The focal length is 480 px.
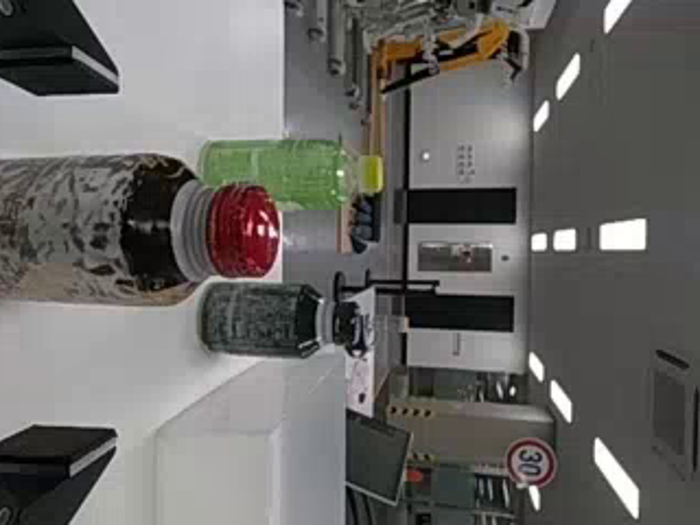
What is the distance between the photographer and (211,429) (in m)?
0.34

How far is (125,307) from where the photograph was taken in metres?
0.31

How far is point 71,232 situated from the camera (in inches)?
6.94

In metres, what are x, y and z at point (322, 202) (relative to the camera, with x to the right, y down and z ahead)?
(-0.023, -0.051, 0.398)

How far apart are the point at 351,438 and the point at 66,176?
3.515 ft

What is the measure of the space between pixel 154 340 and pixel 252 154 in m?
0.17

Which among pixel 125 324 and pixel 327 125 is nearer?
pixel 125 324

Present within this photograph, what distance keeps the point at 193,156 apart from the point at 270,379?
0.22 meters

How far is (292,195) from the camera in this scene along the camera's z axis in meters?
0.40

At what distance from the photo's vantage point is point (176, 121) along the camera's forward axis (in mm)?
367

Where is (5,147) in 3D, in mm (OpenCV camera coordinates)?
(-166, -56, 224)

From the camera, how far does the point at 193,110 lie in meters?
0.39

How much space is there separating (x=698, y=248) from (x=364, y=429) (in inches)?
129.68

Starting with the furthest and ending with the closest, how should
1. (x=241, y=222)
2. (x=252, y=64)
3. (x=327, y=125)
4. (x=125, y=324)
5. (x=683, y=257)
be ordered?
(x=327, y=125)
(x=683, y=257)
(x=252, y=64)
(x=125, y=324)
(x=241, y=222)

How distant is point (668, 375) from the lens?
146.54 inches

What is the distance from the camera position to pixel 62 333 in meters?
0.26

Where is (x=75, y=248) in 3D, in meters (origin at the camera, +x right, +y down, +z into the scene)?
(-0.104, -0.005, 0.177)

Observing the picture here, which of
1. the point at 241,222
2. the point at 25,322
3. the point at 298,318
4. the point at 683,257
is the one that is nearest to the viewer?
the point at 241,222

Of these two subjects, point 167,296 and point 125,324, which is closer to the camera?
point 167,296

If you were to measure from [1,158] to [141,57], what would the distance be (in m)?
0.14

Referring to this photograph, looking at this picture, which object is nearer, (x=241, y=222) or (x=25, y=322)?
(x=241, y=222)

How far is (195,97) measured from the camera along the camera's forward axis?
1.300 feet
